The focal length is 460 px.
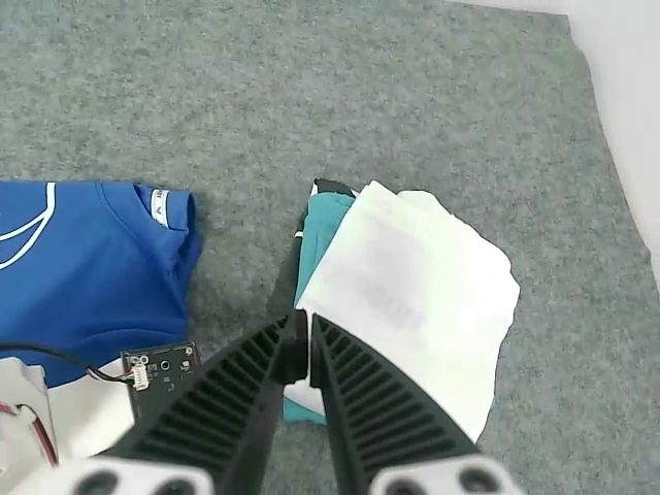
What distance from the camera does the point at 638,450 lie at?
1.302 ft

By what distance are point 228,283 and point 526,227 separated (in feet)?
0.915

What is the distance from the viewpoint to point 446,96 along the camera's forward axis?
46.7 cm

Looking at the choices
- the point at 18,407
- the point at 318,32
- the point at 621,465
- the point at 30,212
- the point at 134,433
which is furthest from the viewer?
the point at 318,32

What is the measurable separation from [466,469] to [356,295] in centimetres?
24.8

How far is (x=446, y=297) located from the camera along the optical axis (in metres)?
0.332

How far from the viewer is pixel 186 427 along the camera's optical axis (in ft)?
0.283

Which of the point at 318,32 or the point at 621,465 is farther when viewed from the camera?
the point at 318,32

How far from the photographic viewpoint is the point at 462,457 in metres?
0.079

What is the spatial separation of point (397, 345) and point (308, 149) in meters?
0.191

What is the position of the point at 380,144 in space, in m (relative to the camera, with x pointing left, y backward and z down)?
(-0.037, -0.429, -0.095)

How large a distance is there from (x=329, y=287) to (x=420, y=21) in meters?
0.327

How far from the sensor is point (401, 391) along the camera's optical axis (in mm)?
99

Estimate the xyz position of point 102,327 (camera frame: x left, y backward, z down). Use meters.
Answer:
(0.161, -0.317, 0.054)

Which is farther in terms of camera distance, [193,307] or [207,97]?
[207,97]

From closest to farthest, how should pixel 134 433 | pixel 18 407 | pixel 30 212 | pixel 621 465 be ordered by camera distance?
pixel 134 433
pixel 18 407
pixel 30 212
pixel 621 465

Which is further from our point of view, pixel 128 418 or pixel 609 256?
pixel 609 256

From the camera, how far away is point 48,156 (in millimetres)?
349

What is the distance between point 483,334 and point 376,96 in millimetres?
246

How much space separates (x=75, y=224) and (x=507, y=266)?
31.4 cm

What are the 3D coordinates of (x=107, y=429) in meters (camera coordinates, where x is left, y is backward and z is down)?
(0.105, -0.210, 0.082)

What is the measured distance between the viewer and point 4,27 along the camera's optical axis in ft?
1.219

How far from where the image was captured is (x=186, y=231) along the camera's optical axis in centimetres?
32.6
